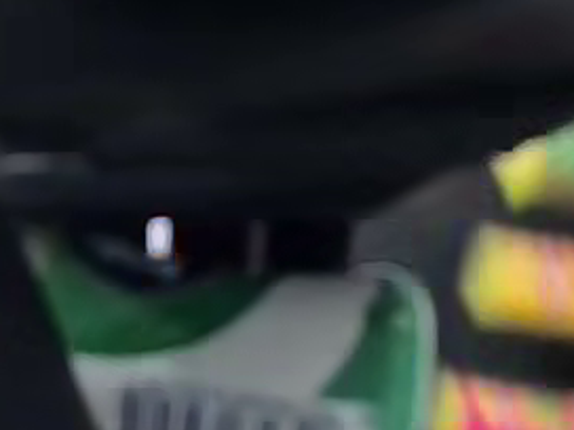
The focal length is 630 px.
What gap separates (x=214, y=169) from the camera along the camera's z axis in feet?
0.206

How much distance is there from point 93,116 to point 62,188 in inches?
0.44

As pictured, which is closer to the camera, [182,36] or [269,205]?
[182,36]

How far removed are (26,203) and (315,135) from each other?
0.095 ft

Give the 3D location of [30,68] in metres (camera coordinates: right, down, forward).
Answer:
(-0.020, -0.011, 0.050)

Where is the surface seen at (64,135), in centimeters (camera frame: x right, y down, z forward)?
(-1.9, -0.7, 5.5)

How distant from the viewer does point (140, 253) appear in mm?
90

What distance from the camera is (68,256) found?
85mm

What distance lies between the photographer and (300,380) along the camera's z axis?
0.274 ft

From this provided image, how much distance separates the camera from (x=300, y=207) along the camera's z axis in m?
0.074

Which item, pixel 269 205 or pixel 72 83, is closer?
pixel 72 83

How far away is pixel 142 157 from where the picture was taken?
0.195ft

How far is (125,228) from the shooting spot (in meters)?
0.083

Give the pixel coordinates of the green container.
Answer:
(252,414)

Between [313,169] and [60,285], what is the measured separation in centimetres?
4.0

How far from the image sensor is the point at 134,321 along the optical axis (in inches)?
3.37
